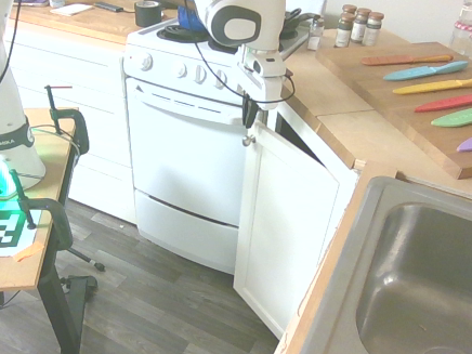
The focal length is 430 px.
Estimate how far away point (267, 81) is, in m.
0.975
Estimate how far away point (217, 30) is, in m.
0.915
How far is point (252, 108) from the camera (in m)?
1.096
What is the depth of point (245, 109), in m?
1.118
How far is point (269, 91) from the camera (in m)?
0.982
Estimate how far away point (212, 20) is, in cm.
91.6
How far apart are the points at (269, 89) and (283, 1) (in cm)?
18.7
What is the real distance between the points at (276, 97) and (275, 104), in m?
0.016
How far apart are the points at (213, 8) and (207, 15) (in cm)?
2.7
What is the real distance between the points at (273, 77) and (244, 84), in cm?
11.9
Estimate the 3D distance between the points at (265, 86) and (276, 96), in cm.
4.1
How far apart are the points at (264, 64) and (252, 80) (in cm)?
7.6
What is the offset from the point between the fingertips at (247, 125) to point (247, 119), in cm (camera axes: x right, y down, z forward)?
-0.2, -1.0, -2.6
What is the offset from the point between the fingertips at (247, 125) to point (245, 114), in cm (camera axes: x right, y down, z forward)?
-0.7, -2.5, -2.3
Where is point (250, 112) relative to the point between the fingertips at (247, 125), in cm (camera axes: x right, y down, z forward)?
0.5, -2.7, -4.3
